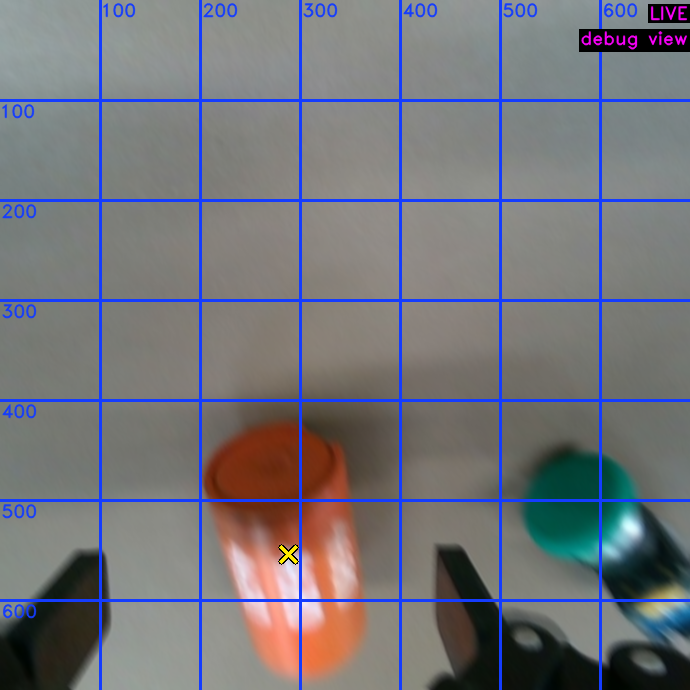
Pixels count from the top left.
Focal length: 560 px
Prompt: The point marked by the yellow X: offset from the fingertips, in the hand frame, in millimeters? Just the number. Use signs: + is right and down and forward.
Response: 4, -1, 3

